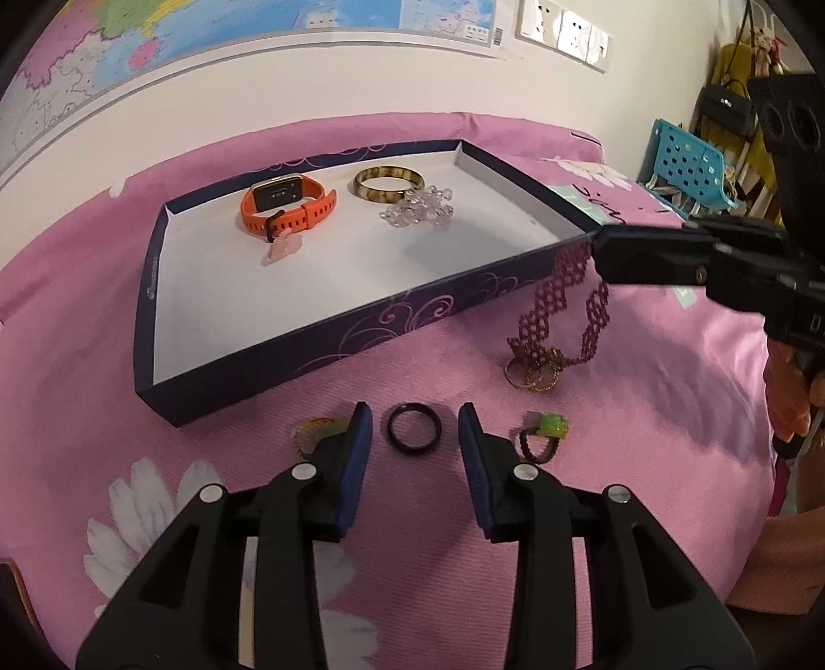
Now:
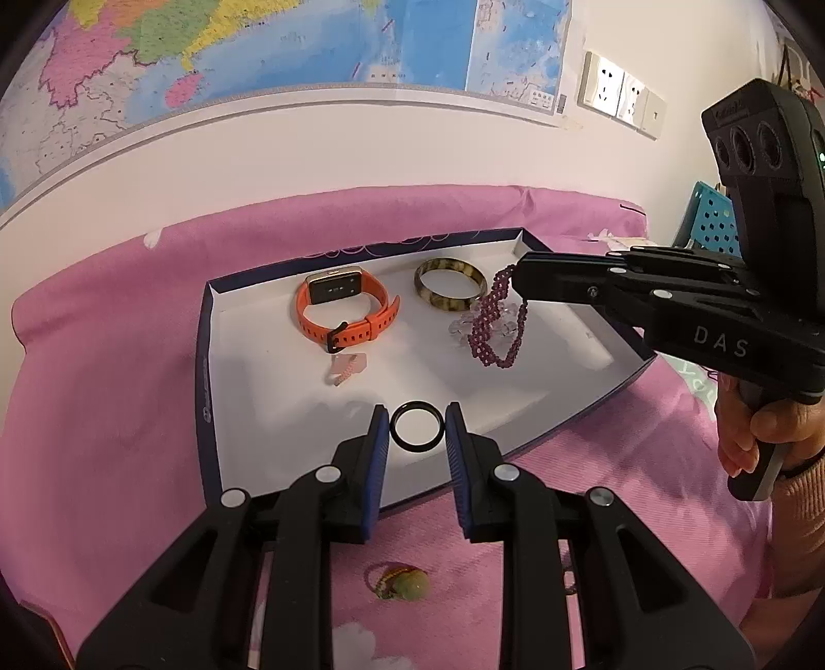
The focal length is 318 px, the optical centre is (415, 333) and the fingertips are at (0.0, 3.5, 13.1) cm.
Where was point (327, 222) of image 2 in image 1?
[275, 152]
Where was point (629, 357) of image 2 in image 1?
[576, 237]
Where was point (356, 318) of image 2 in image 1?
[293, 207]
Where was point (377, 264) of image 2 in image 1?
[318, 174]
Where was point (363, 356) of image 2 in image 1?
[299, 238]
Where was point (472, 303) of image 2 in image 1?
[406, 195]
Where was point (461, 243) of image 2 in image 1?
[399, 153]
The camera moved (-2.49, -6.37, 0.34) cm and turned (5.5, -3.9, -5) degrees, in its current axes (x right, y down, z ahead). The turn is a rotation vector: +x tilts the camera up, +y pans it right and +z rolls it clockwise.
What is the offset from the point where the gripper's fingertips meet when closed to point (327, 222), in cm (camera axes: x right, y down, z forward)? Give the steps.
In image 1: (275, 152)
Lens distortion: too large to triangulate
Depth by eye ≈ 29.3 cm
Right of the camera ≈ -8.7 cm
Down from the camera ≈ -10.9 cm
From the fingertips = (right, down, depth) − fingertips = (-8.7, -10.9, 29.3) − (0.0, 3.5, 13.1) = (-8.7, -14.4, 16.2) cm
Between the fingers? no
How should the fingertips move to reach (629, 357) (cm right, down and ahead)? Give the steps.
In image 1: (576, 237)
Lens distortion: too large to triangulate
Depth by eye ≈ 21.7 cm
Right of the camera ≈ 17.6 cm
Down from the camera ≈ 2.0 cm
From the fingertips = (right, down, depth) − fingertips = (17.6, 2.0, 21.7) − (0.0, 3.5, 13.1) = (17.6, -1.5, 8.6) cm
Between the fingers? no
